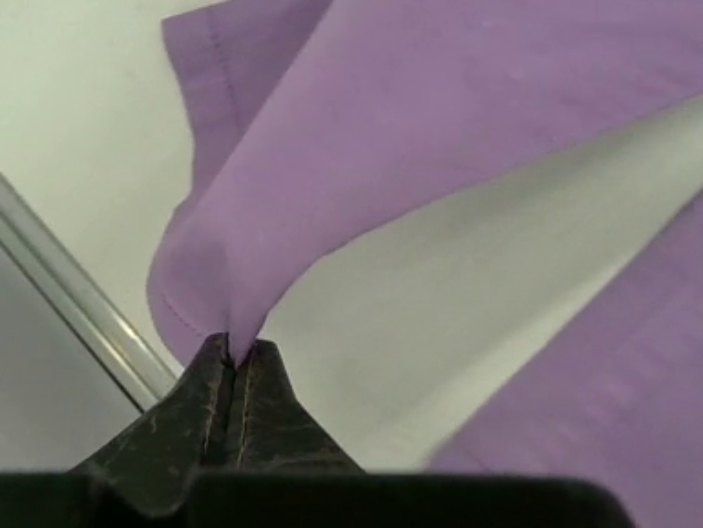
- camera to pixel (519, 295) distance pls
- 23.6 cm
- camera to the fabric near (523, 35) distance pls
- 20.9 cm
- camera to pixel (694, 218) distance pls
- 21.6 cm
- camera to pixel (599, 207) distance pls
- 22.2 cm
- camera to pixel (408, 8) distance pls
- 21.1 cm
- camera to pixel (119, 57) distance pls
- 24.9 cm
